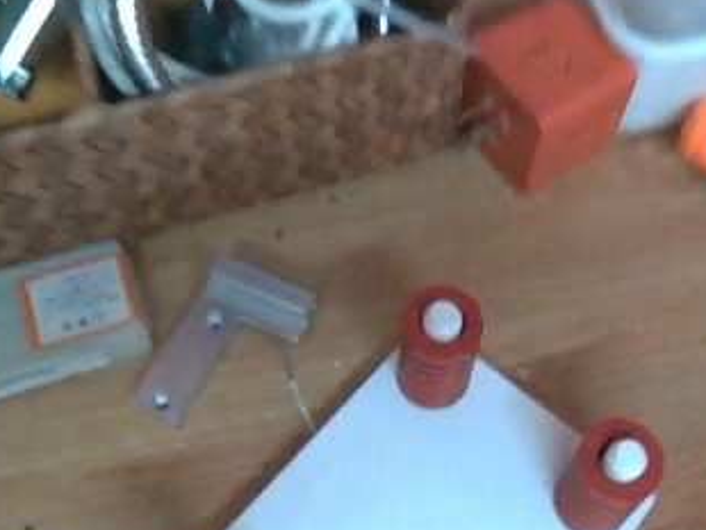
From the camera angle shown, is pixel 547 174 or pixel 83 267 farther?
pixel 547 174

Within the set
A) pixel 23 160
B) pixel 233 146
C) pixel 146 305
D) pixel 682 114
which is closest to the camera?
pixel 23 160

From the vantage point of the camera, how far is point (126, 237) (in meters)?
0.397

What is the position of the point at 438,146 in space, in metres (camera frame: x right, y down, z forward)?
(0.040, -0.055, 0.414)

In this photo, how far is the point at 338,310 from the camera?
15.65 inches

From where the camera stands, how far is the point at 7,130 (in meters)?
0.362

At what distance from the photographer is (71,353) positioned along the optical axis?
0.372 metres

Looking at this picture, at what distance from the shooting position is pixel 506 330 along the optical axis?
39.1cm

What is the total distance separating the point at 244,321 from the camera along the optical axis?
39.1 cm

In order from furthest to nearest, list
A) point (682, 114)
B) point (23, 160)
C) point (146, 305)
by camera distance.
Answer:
1. point (682, 114)
2. point (146, 305)
3. point (23, 160)

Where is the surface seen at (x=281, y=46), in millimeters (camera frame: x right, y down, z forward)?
(-29, -93, 387)

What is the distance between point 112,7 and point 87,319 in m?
0.122

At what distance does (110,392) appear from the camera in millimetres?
381

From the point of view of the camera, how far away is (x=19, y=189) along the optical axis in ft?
1.168

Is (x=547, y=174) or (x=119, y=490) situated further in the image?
(x=547, y=174)

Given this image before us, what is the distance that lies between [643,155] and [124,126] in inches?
9.81

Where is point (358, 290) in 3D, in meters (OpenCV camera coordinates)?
(0.004, 0.011, 0.403)

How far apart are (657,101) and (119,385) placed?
27.7 centimetres

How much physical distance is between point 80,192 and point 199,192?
0.155ft

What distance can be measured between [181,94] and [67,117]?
0.161 ft

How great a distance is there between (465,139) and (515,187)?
3.8 cm

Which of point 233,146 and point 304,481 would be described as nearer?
point 304,481

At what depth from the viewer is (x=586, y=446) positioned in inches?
11.61
